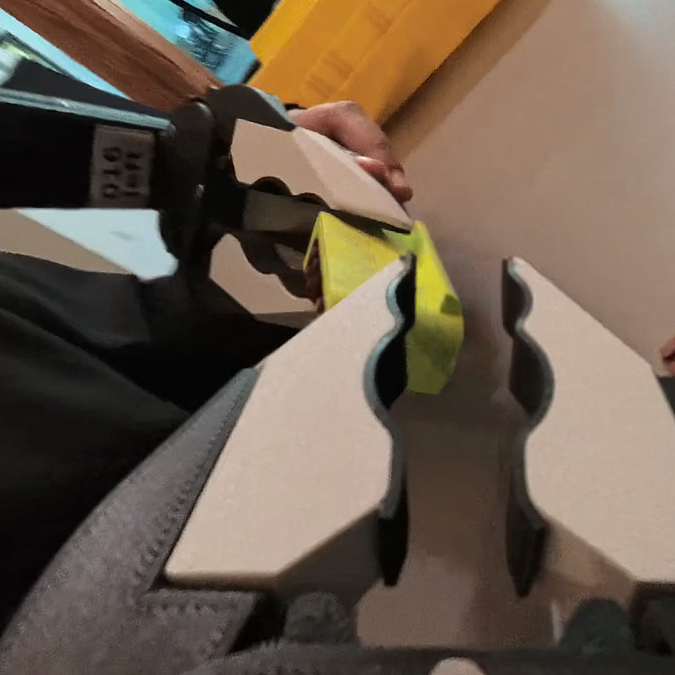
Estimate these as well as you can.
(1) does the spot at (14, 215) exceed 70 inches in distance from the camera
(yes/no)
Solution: yes
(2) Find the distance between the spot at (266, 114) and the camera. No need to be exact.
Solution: 9 inches
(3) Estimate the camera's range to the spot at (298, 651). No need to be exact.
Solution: 2 inches
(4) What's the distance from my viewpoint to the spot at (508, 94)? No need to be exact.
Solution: 13 inches
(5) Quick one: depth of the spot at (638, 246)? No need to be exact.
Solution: 7 inches
